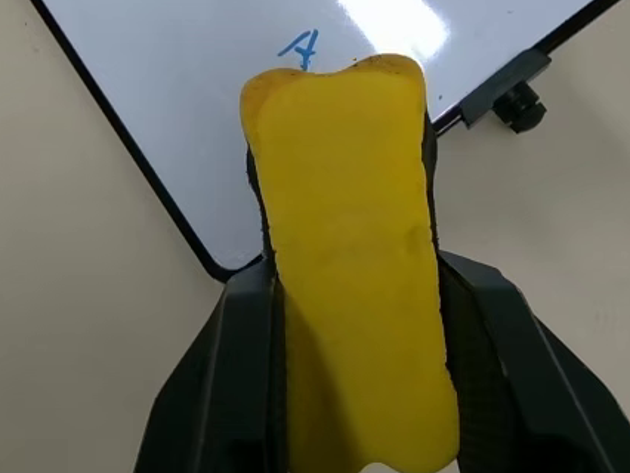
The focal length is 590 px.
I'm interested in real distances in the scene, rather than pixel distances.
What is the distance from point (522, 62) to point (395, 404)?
15.1cm

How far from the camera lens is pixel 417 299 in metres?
0.083

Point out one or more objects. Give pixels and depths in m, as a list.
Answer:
- eraser [354, 286]: 0.084 m

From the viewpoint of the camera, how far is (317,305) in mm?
84

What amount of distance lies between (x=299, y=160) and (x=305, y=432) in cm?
4.0

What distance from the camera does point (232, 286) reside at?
0.279ft

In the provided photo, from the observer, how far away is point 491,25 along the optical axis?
198mm

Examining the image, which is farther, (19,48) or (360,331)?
(19,48)

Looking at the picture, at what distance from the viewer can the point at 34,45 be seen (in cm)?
24.1

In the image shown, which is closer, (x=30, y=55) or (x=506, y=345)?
(x=506, y=345)

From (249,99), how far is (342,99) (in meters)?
0.015

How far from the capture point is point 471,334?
0.078 m

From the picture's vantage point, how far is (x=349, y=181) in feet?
0.290

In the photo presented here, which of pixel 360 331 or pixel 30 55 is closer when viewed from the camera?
pixel 360 331

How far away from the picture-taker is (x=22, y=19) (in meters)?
0.244

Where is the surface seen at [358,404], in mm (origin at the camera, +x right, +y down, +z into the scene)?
(6, 23, 81)

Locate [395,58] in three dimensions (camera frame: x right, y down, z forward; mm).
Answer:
(14, -30, 99)

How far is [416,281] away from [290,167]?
0.026 metres
